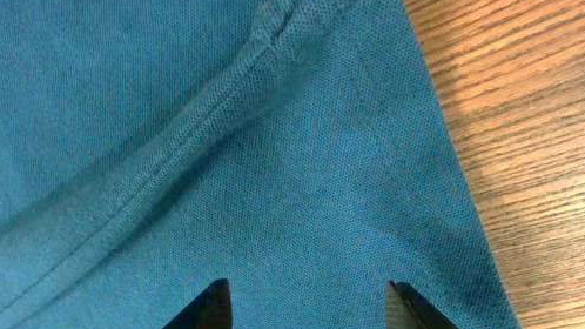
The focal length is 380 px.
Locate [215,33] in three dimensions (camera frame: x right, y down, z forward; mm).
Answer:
(-28, -48, 141)

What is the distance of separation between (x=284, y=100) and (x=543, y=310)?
0.390 ft

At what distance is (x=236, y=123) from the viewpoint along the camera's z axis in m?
0.144

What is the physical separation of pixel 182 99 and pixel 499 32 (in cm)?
11.5

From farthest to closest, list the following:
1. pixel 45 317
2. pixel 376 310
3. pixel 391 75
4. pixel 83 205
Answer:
1. pixel 45 317
2. pixel 83 205
3. pixel 376 310
4. pixel 391 75

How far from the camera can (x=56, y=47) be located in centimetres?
16.3

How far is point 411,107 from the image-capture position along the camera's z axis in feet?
0.406

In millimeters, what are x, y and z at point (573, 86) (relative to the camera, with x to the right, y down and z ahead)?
(88, -24, 112)

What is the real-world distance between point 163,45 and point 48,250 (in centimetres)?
11.8

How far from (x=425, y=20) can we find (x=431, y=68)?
0.016 m

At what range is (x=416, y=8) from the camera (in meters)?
0.120

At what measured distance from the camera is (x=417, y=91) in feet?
0.400

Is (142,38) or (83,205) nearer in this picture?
(142,38)

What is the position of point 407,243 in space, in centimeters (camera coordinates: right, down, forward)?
(4.2, 2.9, 13.7)

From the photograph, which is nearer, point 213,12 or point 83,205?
point 213,12

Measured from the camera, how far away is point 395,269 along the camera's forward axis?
141 mm

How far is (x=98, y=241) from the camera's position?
0.177 m

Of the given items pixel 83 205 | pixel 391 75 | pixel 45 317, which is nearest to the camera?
pixel 391 75

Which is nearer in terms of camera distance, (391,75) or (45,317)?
(391,75)

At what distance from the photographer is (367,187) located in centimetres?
13.5

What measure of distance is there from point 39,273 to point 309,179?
150 mm

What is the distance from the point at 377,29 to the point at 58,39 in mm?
131

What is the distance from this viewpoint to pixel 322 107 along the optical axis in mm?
133
